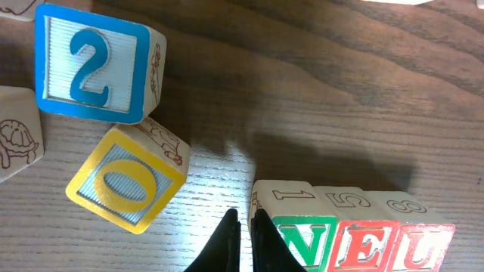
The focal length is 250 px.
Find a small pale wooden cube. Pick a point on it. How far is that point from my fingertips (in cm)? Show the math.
Where the fingertips would meet: pixel (241, 223), depth: about 9.5 cm
Small pale wooden cube: pixel (20, 129), depth: about 8.8 cm
Ahead = object depth - fingertip depth = 8.8 - 9.5 = -0.7 cm
Right of the fingertips: about -8.0 cm
Down from the fingertips: about -3.6 cm
Distance = sqrt(ahead^2 + right^2 + down^2) = sqrt((-0.7)^2 + (-8.0)^2 + (-3.6)^2) = 8.8 cm
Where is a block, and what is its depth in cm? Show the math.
Position in the image: (100, 52)
Edge pixels: (89, 118), (103, 16)
Span in pixels = sqrt((103 - 89)^2 + (118 - 16)^2) = 103 px
True span: about 2.9 cm
Distance = focal length * true span / span in pixels = 250 * 2.9 / 103 = 7.0 cm
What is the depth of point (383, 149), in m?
0.129
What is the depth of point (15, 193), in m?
0.107
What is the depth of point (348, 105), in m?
0.118
